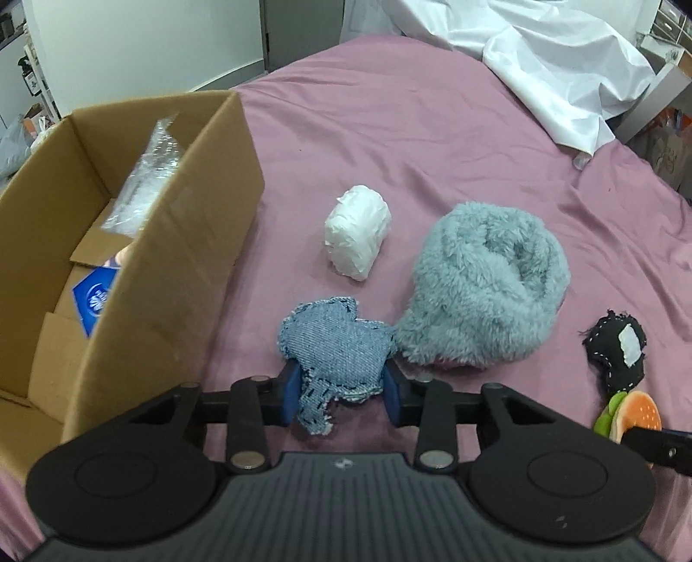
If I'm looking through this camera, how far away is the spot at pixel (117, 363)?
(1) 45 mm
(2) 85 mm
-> 2
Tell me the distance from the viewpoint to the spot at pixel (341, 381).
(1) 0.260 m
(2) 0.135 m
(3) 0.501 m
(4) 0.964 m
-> 2
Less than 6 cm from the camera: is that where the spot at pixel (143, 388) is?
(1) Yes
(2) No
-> 2
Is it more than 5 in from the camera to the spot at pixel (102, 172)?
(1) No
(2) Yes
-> 2
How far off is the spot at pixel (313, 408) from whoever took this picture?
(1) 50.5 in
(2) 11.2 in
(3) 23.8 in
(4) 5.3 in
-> 4
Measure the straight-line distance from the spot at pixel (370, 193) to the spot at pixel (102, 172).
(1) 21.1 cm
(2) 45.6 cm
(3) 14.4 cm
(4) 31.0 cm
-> 1
